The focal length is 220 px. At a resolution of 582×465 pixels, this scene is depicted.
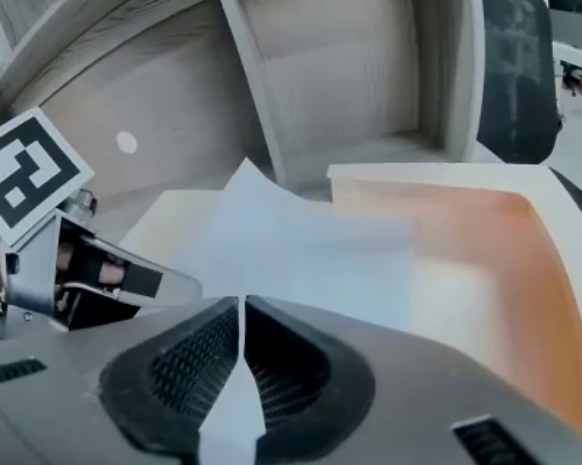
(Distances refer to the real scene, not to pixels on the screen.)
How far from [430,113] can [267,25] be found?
28.3 centimetres

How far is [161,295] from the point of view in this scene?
14.4 centimetres

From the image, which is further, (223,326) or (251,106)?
(251,106)

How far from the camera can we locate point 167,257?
0.253 m

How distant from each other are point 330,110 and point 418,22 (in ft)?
0.638

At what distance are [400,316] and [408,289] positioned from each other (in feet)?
0.080

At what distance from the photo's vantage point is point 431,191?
20.0cm

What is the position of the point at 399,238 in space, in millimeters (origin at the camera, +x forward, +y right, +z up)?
(222, 109, -8)

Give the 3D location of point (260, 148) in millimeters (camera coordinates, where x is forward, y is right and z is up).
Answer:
(371, -52, 148)

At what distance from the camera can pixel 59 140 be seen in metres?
0.076

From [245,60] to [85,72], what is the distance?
0.345 metres

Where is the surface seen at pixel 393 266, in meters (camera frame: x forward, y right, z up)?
(0.206, 0.095, -0.033)

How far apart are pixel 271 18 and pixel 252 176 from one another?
233mm

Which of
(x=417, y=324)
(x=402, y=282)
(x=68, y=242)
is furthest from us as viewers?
(x=402, y=282)

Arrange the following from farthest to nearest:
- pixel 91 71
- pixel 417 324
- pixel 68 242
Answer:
pixel 91 71 → pixel 417 324 → pixel 68 242

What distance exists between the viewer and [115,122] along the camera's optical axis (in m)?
0.303

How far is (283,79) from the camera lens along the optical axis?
28.9cm

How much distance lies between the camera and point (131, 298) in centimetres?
12.3

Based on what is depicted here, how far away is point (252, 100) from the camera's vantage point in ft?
1.010

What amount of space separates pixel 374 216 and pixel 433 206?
0.062 m

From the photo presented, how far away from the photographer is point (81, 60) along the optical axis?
0.637 ft

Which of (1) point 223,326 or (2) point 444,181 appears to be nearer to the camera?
(1) point 223,326

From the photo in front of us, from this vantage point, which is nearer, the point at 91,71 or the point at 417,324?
the point at 417,324
